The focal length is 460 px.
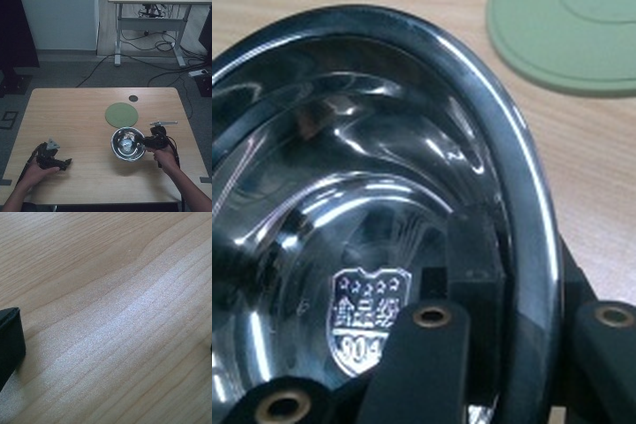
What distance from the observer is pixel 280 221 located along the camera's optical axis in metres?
0.179

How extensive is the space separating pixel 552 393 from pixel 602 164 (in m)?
0.128

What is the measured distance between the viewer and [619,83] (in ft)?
0.623

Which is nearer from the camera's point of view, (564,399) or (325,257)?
(564,399)

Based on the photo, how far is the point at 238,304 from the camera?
0.582 feet

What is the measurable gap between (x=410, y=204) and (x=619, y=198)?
7.9 cm

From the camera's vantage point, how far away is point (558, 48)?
0.216 meters

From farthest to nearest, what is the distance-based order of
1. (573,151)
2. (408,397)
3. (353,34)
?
(573,151) → (353,34) → (408,397)

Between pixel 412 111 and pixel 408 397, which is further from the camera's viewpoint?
pixel 412 111

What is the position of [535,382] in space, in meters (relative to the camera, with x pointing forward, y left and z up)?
(0.072, -0.018, -0.027)

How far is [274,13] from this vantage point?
1.249ft

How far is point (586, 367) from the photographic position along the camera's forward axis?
2.60 inches

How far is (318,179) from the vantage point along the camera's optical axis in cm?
17.5

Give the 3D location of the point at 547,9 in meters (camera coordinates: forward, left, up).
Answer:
(0.232, -0.064, 0.104)

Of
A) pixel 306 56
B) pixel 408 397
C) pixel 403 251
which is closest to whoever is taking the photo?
pixel 408 397

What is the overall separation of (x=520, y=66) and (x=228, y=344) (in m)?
0.175

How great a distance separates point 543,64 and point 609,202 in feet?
0.264

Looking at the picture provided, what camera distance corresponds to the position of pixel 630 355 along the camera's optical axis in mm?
61

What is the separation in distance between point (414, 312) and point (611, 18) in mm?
195

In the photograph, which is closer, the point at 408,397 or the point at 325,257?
the point at 408,397

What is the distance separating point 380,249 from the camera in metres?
0.164

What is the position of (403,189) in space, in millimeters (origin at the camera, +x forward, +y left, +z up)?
(163, 7, 8)
